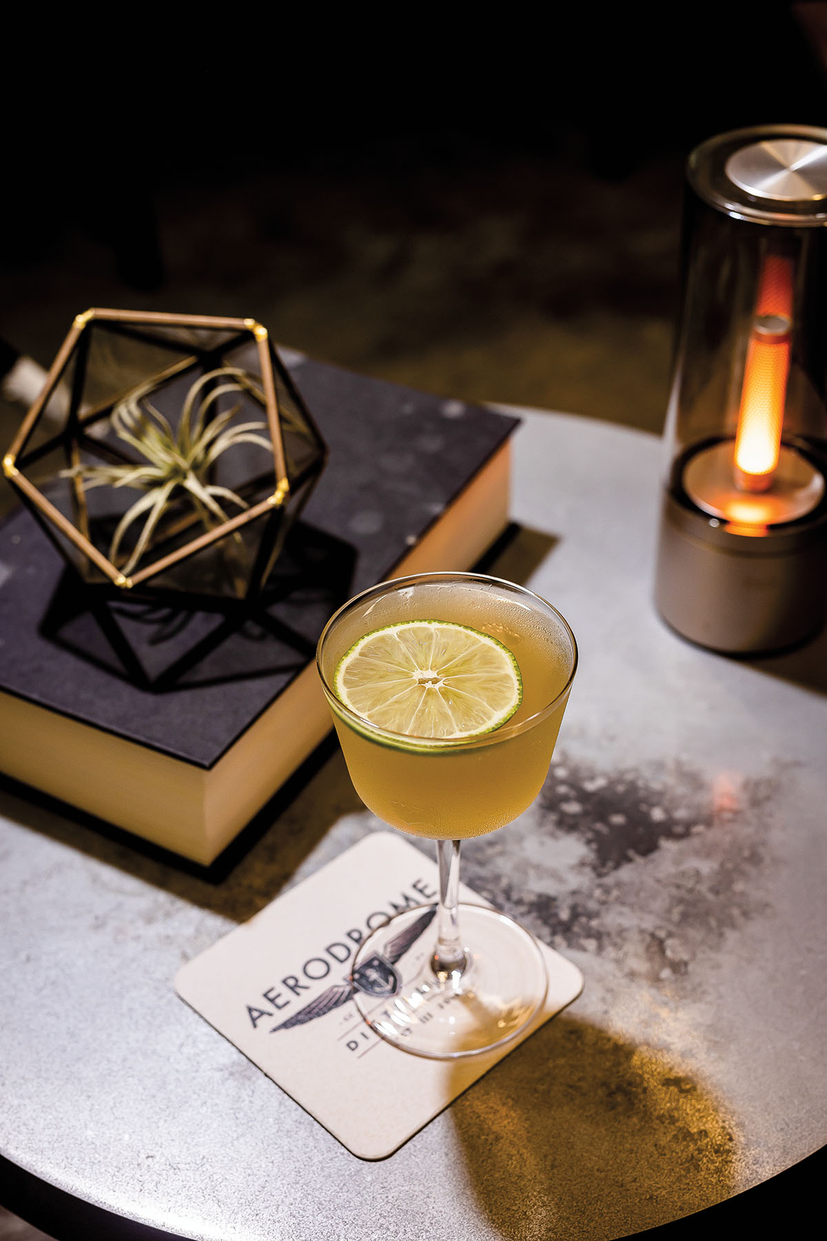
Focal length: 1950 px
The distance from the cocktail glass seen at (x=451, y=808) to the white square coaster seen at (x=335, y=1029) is 10.7 cm.
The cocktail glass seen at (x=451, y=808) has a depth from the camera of 60.6 cm.
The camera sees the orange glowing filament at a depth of 76.2 cm.
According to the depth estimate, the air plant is 76.2 cm from the camera.
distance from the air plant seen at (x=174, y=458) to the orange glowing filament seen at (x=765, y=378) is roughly 23.3 cm
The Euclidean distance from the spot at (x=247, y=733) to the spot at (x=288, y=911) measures 6.5 cm.
